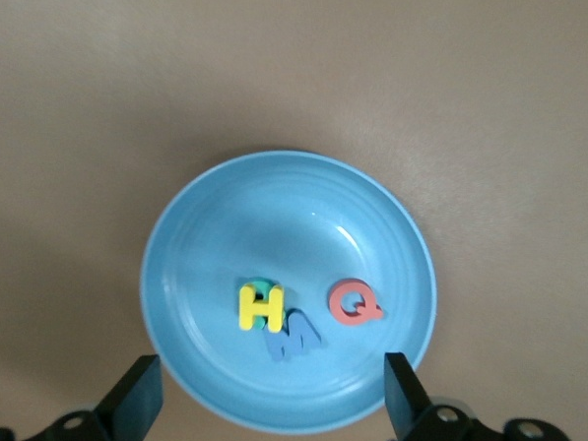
1. What's the distance to the surface at x=320, y=65 from the camera position? Round it.
10 inches
2. What's the distance to the surface at x=584, y=191 from the camera position? Round it.
10 inches
3. What's the distance to the surface at x=294, y=284 from the camera position? Round it.
11 inches
4. What's the distance to the surface at x=509, y=3 from the camera position? Round it.
9 inches
5. What's the distance to the surface at x=226, y=88 from the camera position? Round it.
10 inches
6. What's the distance to the surface at x=64, y=142 from the camera position? Round it.
11 inches
7. Find the depth of the surface at x=310, y=207. Round it.
10 inches
